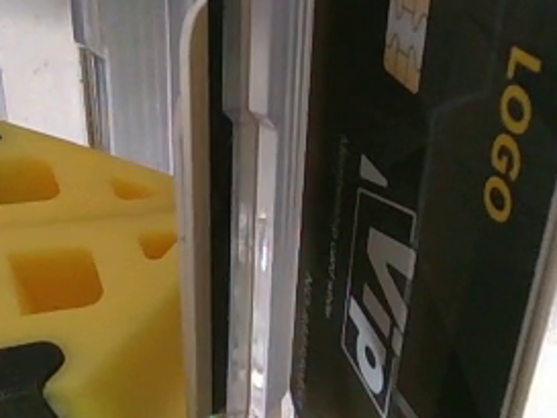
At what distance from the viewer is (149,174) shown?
0.369ft

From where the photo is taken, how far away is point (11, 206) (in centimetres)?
10.0

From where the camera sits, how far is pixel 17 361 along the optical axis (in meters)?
0.081

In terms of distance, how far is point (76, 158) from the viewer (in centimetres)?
11.2

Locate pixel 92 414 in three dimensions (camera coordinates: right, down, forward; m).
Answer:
(-0.020, 0.022, 0.083)

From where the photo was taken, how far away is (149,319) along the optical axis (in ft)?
0.298

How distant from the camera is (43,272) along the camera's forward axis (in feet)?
0.314

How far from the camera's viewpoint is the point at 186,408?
0.330ft

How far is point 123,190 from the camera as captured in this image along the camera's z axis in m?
0.110

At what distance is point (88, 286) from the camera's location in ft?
0.319
